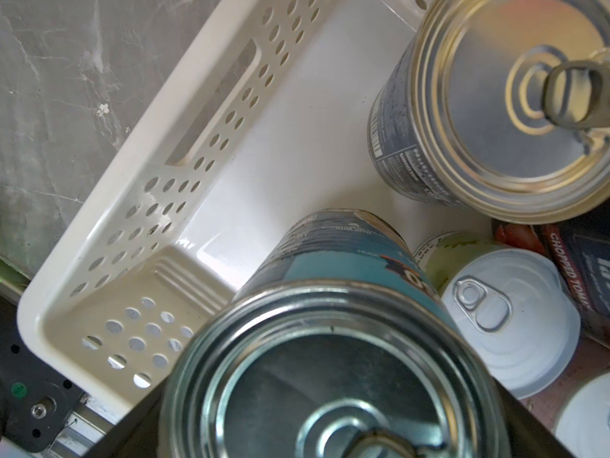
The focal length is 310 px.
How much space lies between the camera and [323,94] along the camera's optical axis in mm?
207

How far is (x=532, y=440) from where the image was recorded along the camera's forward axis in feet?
0.220

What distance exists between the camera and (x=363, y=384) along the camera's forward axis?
0.068 metres

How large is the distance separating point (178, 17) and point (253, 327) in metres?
0.218

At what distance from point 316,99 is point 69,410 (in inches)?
9.99

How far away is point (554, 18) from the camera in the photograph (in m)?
0.099

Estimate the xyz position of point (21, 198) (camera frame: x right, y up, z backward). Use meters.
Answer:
(-0.194, 0.020, -0.228)

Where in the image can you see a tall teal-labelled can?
(327, 317)

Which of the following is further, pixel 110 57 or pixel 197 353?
pixel 110 57

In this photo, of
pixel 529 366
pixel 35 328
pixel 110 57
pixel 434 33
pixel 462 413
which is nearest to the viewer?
pixel 462 413

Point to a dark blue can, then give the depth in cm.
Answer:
(537, 75), 10.2 cm

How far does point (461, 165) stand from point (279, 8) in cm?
10.7

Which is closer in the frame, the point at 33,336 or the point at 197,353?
the point at 197,353

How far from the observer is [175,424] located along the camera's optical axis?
70 millimetres

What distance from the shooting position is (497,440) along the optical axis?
65 millimetres

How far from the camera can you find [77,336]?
0.157 m

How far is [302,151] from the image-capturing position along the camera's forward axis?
213 mm

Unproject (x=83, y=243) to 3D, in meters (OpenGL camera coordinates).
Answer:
(-0.095, -0.005, -0.142)
